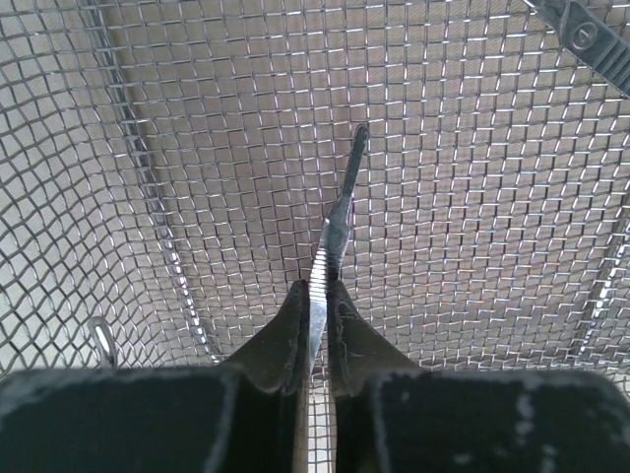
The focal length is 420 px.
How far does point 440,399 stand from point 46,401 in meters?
0.03

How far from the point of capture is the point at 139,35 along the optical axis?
11.2cm

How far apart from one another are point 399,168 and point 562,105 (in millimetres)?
50

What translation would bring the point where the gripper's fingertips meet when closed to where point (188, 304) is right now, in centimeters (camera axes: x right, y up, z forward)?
(-5.1, -0.8, 1.6)

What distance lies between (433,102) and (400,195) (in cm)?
3.1

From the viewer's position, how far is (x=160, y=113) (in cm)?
12.3

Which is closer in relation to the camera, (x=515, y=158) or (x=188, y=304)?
(x=515, y=158)

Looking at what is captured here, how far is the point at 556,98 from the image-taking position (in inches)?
4.71

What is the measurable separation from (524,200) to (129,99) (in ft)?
0.41

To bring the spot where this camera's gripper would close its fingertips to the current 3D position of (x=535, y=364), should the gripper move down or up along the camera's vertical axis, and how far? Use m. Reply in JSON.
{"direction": "down", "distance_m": 0.037}

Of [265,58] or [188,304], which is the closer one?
[265,58]

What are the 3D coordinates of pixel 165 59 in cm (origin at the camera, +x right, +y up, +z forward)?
(-4.0, 4.8, 11.5)

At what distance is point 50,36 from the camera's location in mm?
113

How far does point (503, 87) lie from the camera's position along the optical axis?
11.8 cm

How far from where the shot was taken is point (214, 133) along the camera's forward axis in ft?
0.41

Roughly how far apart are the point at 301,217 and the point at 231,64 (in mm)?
52

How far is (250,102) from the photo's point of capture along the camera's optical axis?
121 mm

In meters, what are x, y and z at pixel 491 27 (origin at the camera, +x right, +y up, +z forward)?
(0.047, 0.055, 0.110)

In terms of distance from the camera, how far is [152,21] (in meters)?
0.11

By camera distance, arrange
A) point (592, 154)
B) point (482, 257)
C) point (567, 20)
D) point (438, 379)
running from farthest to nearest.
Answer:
1. point (482, 257)
2. point (592, 154)
3. point (567, 20)
4. point (438, 379)

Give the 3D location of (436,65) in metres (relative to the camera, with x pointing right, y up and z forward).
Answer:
(0.033, 0.047, 0.115)

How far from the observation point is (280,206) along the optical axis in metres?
0.14

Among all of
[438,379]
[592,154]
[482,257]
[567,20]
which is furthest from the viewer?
[482,257]

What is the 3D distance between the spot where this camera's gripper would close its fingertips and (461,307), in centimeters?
5.8

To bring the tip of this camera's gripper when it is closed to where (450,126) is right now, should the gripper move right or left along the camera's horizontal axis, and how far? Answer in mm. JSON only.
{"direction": "right", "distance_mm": 38}

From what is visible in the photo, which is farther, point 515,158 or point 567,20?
point 515,158
